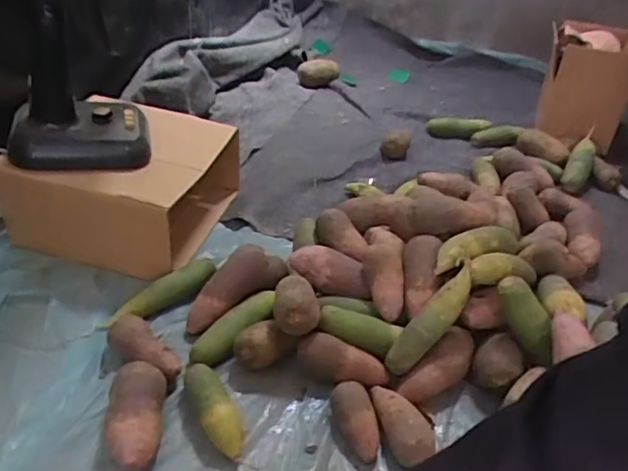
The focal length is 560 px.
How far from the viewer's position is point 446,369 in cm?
85.6

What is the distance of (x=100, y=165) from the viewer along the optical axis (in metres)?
1.06

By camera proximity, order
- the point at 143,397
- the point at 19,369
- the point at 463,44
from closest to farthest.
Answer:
the point at 143,397
the point at 19,369
the point at 463,44

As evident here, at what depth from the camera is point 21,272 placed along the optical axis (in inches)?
41.38

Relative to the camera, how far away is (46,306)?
99.5cm

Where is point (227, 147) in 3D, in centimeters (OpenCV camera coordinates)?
(-19.5, -19.7, 126.3)

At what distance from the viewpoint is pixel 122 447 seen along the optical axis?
0.71 metres

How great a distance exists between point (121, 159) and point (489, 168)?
83.8cm

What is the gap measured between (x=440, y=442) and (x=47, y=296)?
2.356ft

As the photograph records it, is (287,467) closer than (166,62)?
Yes

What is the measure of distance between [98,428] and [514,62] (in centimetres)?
197.7

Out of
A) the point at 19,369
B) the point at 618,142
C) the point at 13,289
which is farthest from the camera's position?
the point at 618,142

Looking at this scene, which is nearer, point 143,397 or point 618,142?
point 143,397

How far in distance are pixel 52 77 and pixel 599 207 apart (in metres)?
1.28

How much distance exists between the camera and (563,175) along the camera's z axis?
1.49m

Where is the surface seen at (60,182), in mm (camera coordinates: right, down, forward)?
(-449, -95, 997)

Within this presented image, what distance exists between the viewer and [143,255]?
1089 mm

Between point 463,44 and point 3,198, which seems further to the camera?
point 463,44

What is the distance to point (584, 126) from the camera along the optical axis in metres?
1.69

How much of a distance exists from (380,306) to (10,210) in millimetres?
730

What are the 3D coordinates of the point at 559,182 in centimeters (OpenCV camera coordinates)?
(64.4, -13.8, 147.7)

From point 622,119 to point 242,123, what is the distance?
1.19 m

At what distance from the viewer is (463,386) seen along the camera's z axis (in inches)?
34.65
